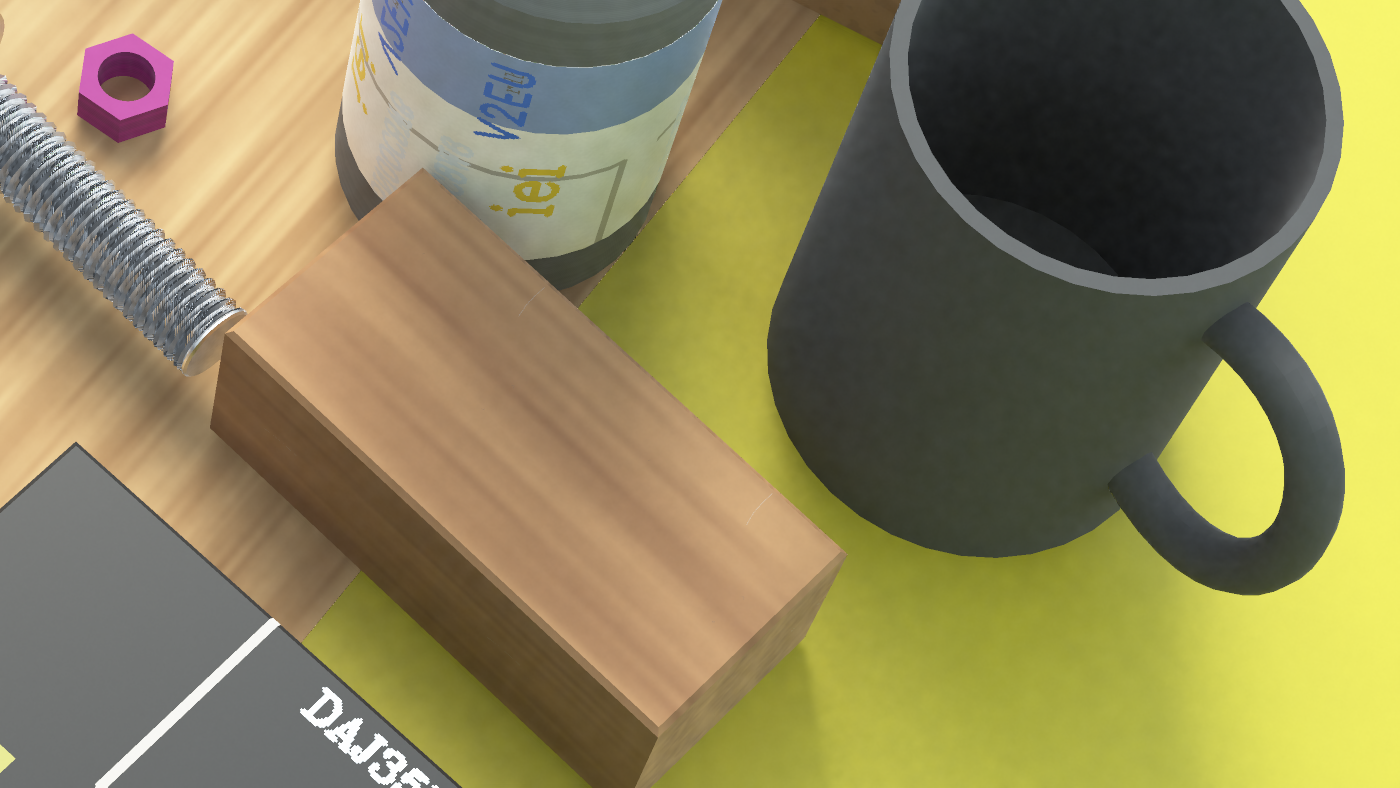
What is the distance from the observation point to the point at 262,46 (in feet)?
2.40

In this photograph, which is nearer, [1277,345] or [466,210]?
[1277,345]

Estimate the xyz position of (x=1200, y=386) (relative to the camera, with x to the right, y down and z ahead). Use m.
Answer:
(0.086, -0.001, 0.678)

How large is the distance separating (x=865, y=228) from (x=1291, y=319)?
12.6 centimetres

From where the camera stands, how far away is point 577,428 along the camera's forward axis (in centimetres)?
66.5

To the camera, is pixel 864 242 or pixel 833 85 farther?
pixel 833 85

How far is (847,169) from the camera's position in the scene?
66.1 cm

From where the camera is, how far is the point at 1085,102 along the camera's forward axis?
2.318 ft

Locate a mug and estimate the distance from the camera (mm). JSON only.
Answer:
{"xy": [1031, 351], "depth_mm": 642}

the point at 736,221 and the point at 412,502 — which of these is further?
the point at 736,221

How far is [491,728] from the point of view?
2.230 feet

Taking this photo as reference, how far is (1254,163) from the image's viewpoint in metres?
0.68

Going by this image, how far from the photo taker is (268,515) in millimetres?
690

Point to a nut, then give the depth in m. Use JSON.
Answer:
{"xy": [130, 64], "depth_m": 0.720}

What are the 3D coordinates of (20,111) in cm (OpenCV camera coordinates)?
(-11.9, -4.9, 69.2)

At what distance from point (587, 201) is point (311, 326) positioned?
0.06 metres

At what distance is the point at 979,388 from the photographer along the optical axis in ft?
2.16

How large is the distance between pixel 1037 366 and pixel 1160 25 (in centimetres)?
7.2

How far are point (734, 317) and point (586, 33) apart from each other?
101mm
